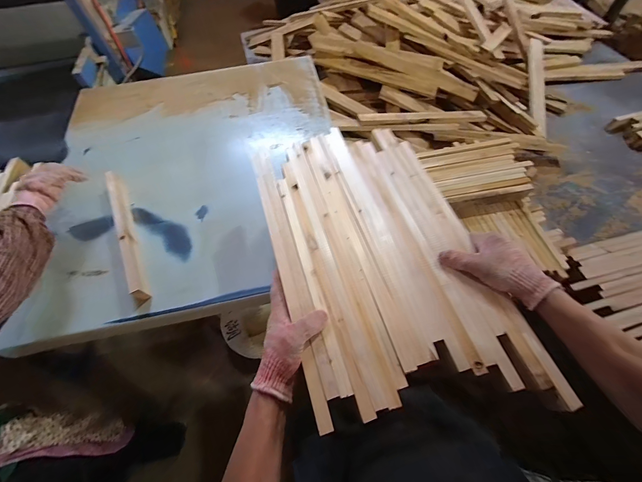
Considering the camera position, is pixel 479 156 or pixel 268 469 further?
pixel 479 156

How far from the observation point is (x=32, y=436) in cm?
63.8

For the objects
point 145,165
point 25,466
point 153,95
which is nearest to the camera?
point 25,466

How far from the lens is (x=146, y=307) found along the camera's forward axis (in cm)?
63.1

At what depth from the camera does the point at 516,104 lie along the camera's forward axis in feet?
3.707

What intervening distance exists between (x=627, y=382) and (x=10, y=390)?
170.0 centimetres

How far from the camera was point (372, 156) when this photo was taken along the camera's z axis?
607 millimetres

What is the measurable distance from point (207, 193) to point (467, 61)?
3.521 ft

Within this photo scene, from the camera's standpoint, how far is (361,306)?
43.7 cm

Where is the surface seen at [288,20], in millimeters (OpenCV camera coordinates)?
(-147, -994, 1298)

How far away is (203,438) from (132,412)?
12.84 inches

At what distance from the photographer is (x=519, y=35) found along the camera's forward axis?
127.3 centimetres

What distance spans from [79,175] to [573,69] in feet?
6.400

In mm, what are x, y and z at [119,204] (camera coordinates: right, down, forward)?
(-506, -92, 726)

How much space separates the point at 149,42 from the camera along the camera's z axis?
1447 millimetres

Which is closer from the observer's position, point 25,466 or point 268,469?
point 268,469

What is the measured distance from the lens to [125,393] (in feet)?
4.066

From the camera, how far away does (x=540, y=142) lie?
1054 mm

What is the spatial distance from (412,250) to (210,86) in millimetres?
944

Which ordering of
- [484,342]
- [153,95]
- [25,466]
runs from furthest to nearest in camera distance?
[153,95] → [25,466] → [484,342]

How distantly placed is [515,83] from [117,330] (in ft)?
5.111

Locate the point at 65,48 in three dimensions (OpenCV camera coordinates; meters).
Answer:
(-1.396, -1.052, 1.581)
